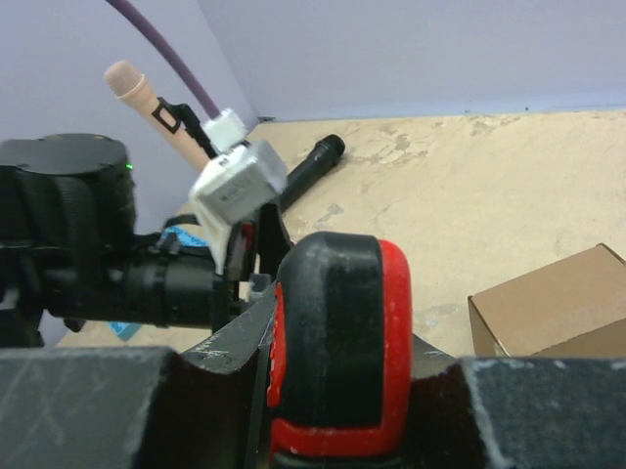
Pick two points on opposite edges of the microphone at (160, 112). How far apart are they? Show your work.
Physical size ≈ 4.1 cm
Opposite edges: (150, 124), (169, 103)
Size in pixels = √((169 - 150)² + (124 - 103)²) = 28 px
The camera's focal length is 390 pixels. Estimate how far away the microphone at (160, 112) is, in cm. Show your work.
Depth = focal length · physical size / size in pixels = 390 · 4.1 / 28 = 57.1 cm
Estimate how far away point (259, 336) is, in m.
0.088
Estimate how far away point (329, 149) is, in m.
0.649
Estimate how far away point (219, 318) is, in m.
0.236
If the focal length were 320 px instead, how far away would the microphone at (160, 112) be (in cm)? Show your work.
Depth = focal length · physical size / size in pixels = 320 · 4.1 / 28 = 46.9 cm
